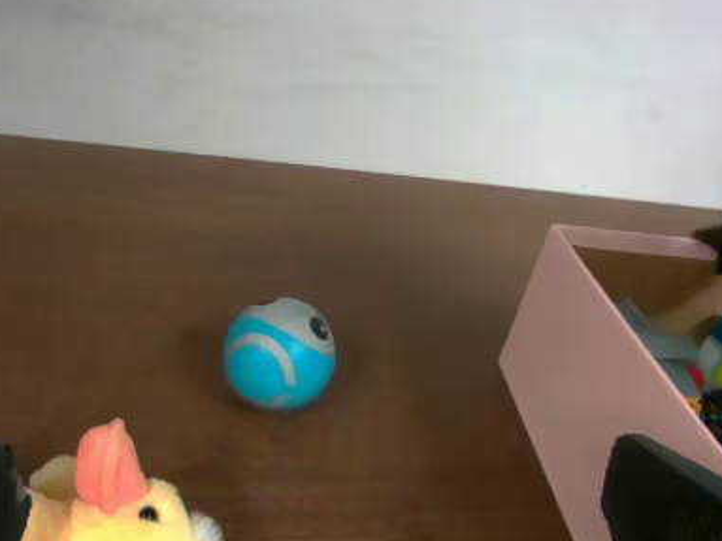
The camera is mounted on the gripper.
Operator: How far should the fingers shift up or down, in the wrist frame, to be in line with the yellow plush duck (millimeters)? Just the number. Use signs: + is down.
Robot: +105
Operator: from the fingertips, is the blue ball under 300 mm away
Write 1 for yes and 0 for no.
Robot: 1
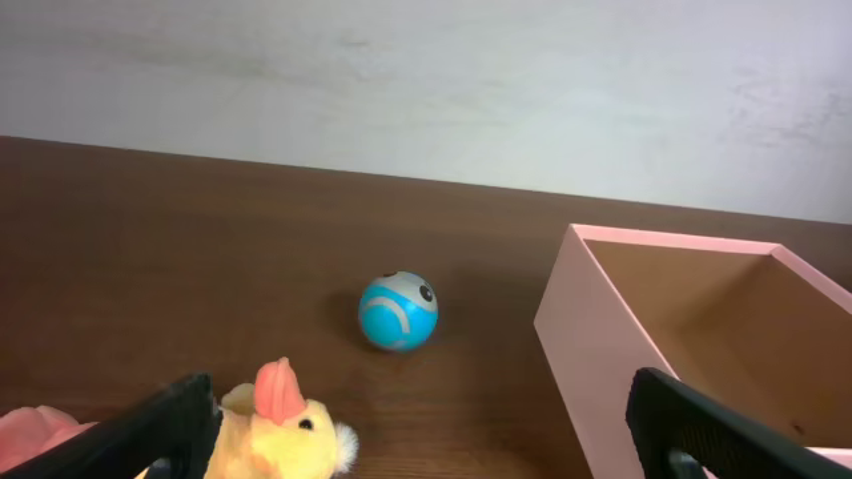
Operator: from the fingertips, is the blue-striped ball under 300 mm away
Write 1 for yes and 0 for no.
Robot: 1
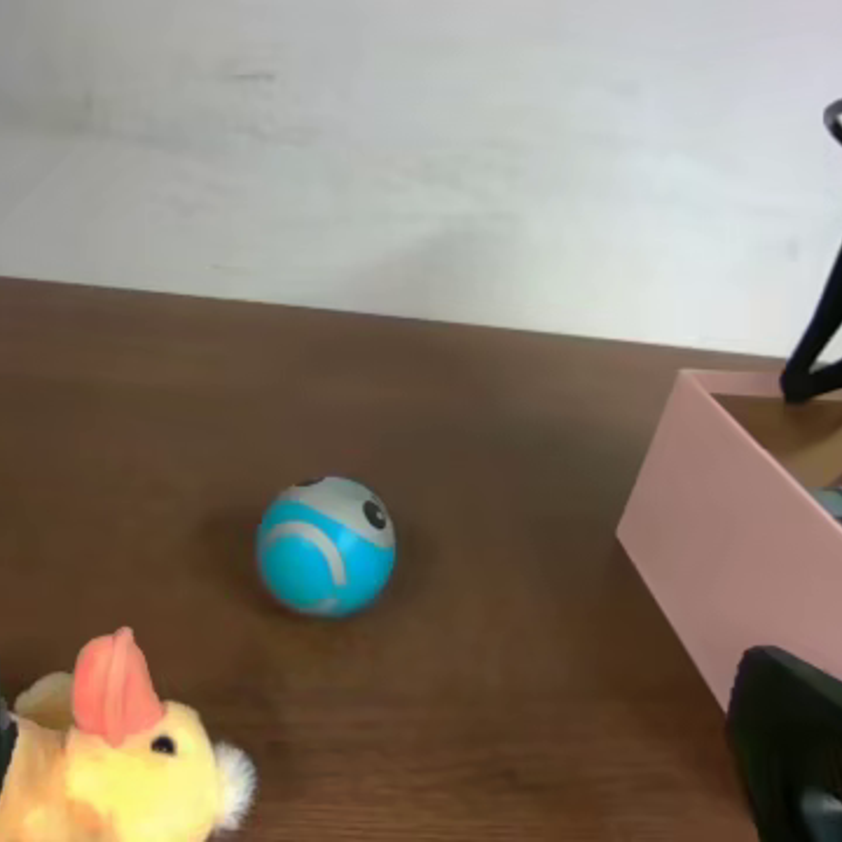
Operator: from the fingertips, is the blue ball under 400 mm away
Write 1 for yes and 0 for no.
Robot: 1
